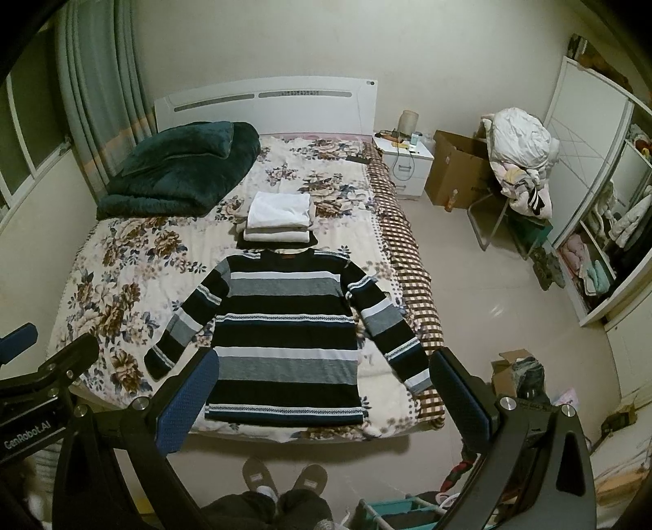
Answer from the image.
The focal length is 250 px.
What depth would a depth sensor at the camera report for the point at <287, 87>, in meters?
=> Somewhere near 1.408 m.
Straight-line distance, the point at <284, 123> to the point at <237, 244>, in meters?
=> Estimated: 1.220 m.
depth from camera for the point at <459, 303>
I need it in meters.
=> Depth: 1.383 m.
